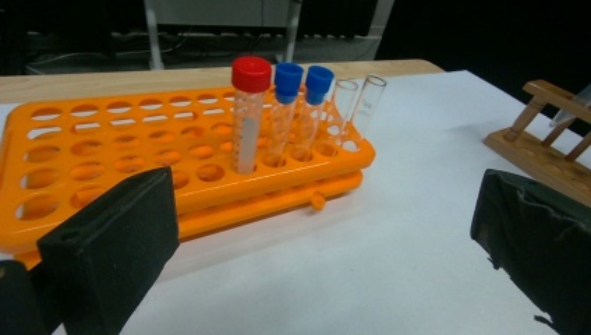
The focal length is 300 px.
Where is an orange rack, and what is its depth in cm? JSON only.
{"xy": [81, 143], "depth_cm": 19.7}
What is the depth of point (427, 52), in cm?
132.3
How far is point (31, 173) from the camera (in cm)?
17.2
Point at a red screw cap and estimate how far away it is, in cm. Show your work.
Location: (251, 67)
Endpoints: (232, 74), (271, 74)
Size in pixels = 271 - 232 = 39 px
Actual size ≈ 2.0 cm
Distance = focal length · actual size / size in pixels = 300 · 2.0 / 39 = 15.4 cm
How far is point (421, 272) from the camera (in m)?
0.224
